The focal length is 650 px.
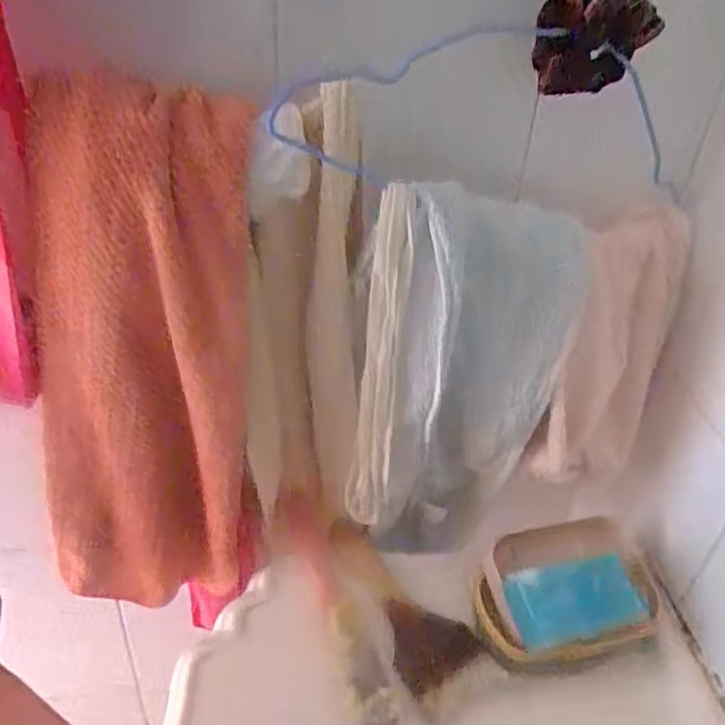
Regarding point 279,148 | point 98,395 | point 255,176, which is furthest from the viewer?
point 98,395

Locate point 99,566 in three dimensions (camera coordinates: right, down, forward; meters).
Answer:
(-0.220, 0.171, 0.541)

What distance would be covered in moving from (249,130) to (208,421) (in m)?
0.213

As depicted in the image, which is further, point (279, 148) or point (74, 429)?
point (74, 429)

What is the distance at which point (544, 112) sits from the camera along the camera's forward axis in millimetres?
473

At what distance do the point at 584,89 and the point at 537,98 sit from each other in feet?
0.107

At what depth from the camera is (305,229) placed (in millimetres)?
449

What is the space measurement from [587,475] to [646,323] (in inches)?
5.85

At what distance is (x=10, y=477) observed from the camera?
505mm

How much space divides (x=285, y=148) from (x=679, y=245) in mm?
355

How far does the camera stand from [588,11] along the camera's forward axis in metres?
0.384

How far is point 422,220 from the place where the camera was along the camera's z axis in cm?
37.7

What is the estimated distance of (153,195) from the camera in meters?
0.384

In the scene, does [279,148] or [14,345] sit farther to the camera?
[14,345]

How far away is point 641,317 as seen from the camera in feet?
1.729

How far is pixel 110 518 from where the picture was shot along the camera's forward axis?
1.712ft

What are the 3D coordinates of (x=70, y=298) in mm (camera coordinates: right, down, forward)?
(-188, -42, 416)

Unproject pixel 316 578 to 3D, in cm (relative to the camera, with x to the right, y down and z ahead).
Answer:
(-4.0, 18.5, 55.2)

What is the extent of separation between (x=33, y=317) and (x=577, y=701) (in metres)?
0.489

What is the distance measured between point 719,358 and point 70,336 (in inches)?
20.15

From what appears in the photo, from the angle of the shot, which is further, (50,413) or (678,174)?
(678,174)

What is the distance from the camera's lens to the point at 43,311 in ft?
1.395

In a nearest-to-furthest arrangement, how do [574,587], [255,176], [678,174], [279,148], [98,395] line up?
[279,148] → [255,176] → [98,395] → [574,587] → [678,174]
